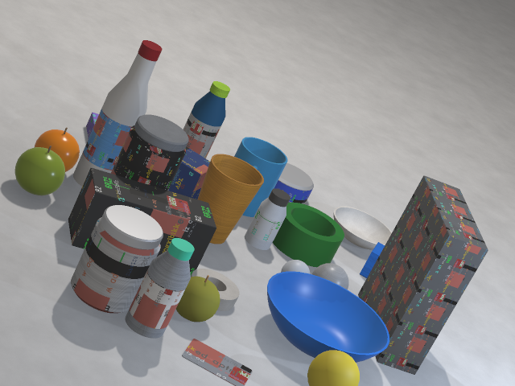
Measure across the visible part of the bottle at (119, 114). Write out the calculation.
True size ≈ 5.1 cm
Edge pixels: (102, 107), (135, 121)
Size in the image = √((135 - 102)² + (121 - 107)²) = 36 px
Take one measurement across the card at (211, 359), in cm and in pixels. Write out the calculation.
True size ≈ 8.5 cm
Edge pixels: (188, 347), (247, 379)
Size in the image = √((247 - 188)² + (379 - 347)²) = 67 px
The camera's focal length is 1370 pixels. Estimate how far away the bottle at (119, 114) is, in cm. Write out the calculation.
Distance = focal length · true size / size in the image = 1370 · 5.1 / 36 = 194.1 cm
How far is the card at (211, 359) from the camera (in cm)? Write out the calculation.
Distance = focal length · true size / size in the image = 1370 · 8.5 / 67 = 173.8 cm
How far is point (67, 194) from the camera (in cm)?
193.6
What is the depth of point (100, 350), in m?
1.63
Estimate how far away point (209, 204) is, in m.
1.97
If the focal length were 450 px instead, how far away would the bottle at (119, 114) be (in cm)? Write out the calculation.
Distance = focal length · true size / size in the image = 450 · 5.1 / 36 = 63.8 cm
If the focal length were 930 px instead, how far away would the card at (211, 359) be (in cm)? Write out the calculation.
Distance = focal length · true size / size in the image = 930 · 8.5 / 67 = 118.0 cm
